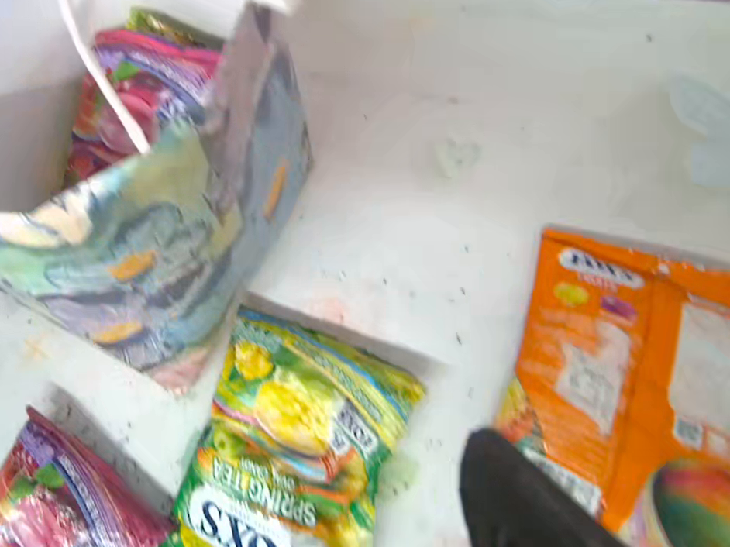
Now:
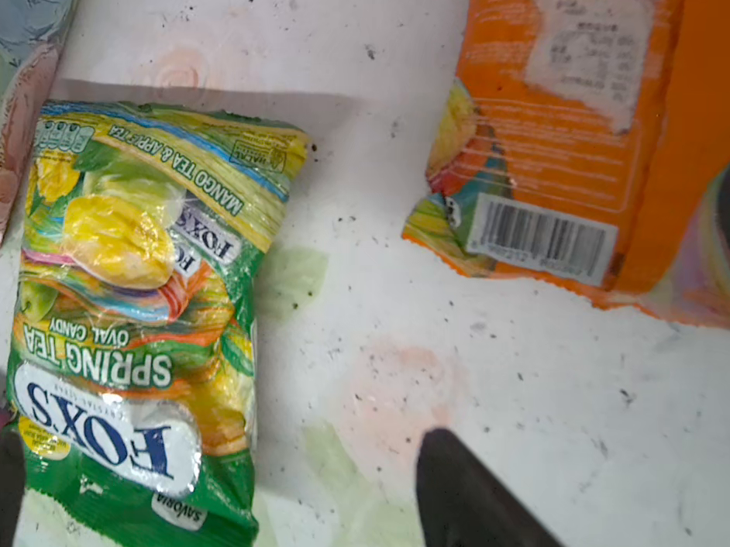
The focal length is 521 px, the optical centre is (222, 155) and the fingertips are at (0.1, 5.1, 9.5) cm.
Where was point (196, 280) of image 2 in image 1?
[345, 457]
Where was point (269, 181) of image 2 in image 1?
[399, 406]
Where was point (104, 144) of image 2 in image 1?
[290, 351]
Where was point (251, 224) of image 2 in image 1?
[385, 430]
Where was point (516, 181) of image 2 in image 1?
[547, 447]
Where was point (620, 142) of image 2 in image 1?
[604, 440]
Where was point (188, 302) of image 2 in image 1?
[338, 471]
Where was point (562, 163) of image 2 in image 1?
[573, 444]
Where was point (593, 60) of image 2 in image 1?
[591, 390]
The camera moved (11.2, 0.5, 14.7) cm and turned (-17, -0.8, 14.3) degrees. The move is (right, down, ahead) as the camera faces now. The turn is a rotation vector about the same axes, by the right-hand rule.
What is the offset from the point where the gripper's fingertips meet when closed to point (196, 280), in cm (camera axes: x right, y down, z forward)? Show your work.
Match in image 1: (345, 457)
Lens distortion: small
Without the rotation = (345, 457) rotated by (17, 0.8, -14.3) degrees = (385, 243)
Parallax in x = 385 - 196 = 189 px
Pixels from centre = 385 - 222 = 163 px
Depth = (focal length * move right - pixels from centre * move ahead) / parallax = (521 * 11.2 - 163 * 14.7) / 189 = (5835.2 - 2396.1) / 189 = 3439.1 / 189 = 18.2 cm
Right of the camera ~ -0.9 cm
Down from the camera ~ 4.0 cm
Offset = (right, down, depth) - fingertips = (-0.9, 4.0, 18.2) - (0.1, 5.1, 9.5) = (-1.0, -1.1, 8.7) cm
Between the fingers? no
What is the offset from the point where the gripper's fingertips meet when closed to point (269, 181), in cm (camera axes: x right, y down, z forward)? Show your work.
Match in image 1: (399, 406)
Lens distortion: small
Without the rotation = (399, 406) rotated by (17, 0.8, -14.3) degrees = (427, 190)
Parallax in x = 427 - 269 = 158 px
Pixels from centre = 427 - 222 = 205 px
Depth = (focal length * move right - pixels from centre * move ahead) / parallax = (521 * 11.2 - 205 * 14.7) / 158 = (5835.2 - 3013.5) / 158 = 2821.7 / 158 = 17.9 cm
Right of the camera = (x - centre x) * depth / focal length = (269 - 222) * 17.9 / 521 = 1.6 cm
Down from the camera = (y - centre y) * depth / focal length = (181 - 155) * 17.9 / 521 = 0.9 cm
Offset = (right, down, depth) - fingertips = (1.6, 0.9, 17.9) - (0.1, 5.1, 9.5) = (1.5, -4.2, 8.4) cm
Between the fingers? no
